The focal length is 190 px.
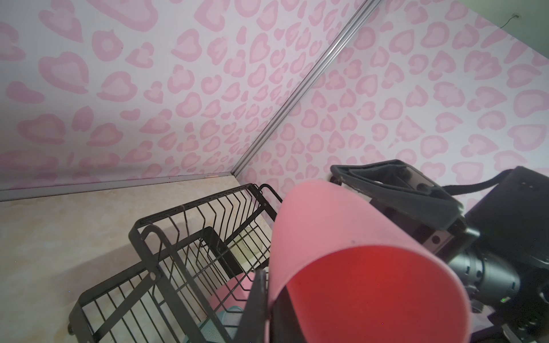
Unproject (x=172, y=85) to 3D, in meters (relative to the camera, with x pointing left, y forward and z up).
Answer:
(0.213, 0.434, 0.182)

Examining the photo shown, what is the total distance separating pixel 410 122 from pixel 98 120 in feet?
2.832

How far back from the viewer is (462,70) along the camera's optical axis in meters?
0.583

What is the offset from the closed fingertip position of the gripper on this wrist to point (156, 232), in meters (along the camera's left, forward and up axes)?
(0.106, 0.093, -0.004)

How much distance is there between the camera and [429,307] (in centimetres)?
8.5

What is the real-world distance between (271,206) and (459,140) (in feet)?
2.081

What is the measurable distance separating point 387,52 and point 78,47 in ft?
2.695

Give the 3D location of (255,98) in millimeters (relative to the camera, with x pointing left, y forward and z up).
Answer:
(39, 659, 235)

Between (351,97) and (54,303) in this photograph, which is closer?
(54,303)

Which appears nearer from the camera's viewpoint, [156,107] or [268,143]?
[156,107]

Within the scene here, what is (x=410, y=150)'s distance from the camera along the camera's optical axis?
65.0 cm

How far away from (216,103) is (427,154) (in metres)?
0.694

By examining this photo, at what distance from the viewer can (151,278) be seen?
19.2 cm

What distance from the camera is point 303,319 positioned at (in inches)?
4.45

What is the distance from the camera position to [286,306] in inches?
2.71

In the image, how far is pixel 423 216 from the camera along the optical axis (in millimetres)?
130

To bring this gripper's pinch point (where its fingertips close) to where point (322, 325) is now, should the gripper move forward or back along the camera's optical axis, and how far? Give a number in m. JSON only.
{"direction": "forward", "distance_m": 0.018}

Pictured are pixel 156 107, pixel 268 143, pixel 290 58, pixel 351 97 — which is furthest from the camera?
pixel 268 143

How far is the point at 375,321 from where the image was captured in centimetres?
10.5

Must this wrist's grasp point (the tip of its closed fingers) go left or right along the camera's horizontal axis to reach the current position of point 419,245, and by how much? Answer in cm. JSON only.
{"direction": "right", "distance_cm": 5.4}

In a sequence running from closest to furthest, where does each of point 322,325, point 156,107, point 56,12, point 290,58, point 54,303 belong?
point 322,325
point 56,12
point 54,303
point 156,107
point 290,58

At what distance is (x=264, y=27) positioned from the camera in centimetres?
48.3

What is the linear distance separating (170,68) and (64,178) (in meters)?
0.323

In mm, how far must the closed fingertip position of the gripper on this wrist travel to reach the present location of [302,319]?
42

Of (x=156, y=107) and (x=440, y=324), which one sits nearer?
(x=440, y=324)

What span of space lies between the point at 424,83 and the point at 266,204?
645mm

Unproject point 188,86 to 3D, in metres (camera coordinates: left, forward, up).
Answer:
(0.189, 0.461, 0.192)
